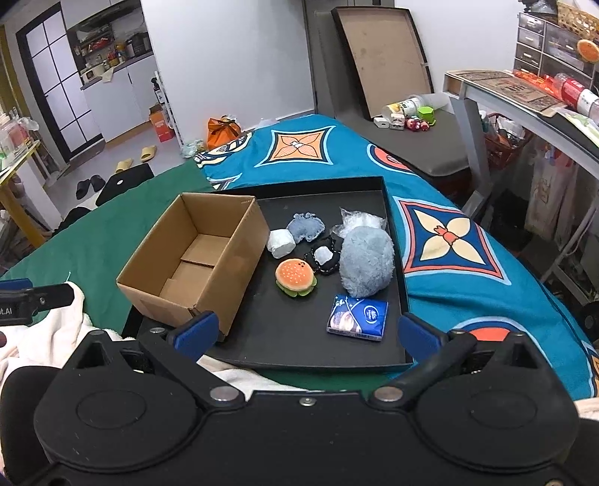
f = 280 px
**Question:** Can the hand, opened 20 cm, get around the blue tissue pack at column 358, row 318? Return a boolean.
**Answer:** true

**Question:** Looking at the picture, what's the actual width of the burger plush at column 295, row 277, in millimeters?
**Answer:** 54

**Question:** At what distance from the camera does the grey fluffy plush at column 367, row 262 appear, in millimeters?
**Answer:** 338

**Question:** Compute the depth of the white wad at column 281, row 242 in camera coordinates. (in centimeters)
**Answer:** 42.7

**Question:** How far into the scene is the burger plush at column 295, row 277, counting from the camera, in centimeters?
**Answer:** 37.8

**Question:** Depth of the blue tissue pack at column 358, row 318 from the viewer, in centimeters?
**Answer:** 33.7

